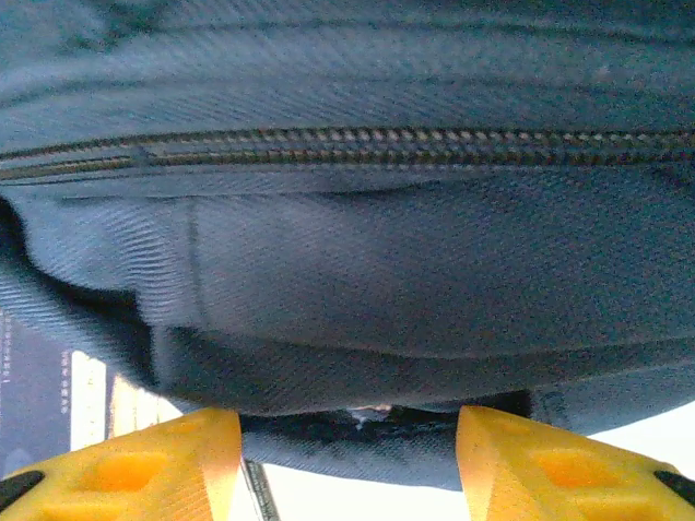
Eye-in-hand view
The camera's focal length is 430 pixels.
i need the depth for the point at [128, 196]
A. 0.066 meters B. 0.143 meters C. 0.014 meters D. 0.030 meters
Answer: A. 0.066 meters
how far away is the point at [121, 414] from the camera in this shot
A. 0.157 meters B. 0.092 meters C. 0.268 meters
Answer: C. 0.268 meters
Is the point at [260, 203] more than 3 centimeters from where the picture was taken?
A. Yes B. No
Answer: A. Yes
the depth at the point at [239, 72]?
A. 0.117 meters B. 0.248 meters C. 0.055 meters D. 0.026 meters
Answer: C. 0.055 meters
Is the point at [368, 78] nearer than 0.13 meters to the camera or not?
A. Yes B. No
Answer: A. Yes
